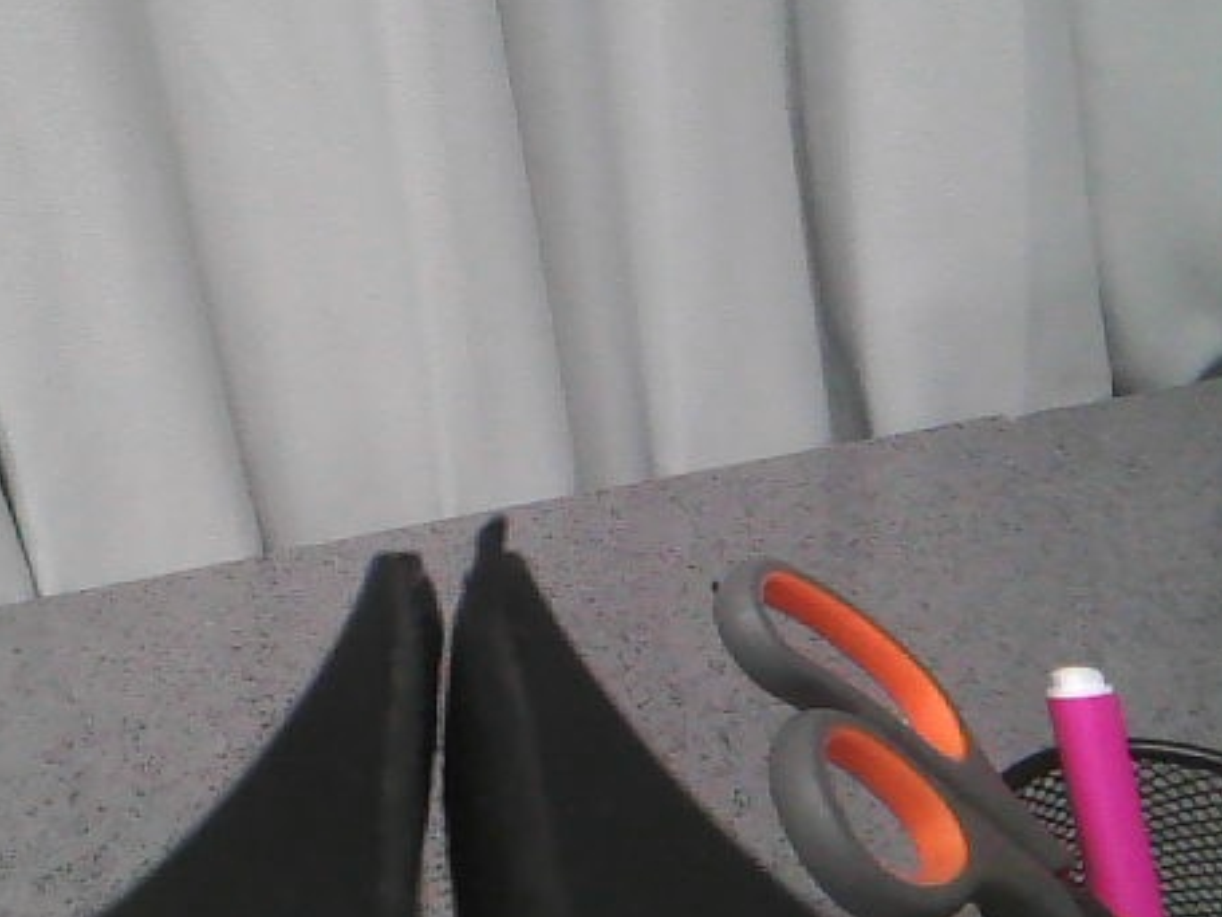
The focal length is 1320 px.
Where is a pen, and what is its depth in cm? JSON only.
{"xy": [1100, 808], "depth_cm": 30.3}
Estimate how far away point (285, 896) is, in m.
0.065
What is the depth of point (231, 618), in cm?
58.4
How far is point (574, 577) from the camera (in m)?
0.583
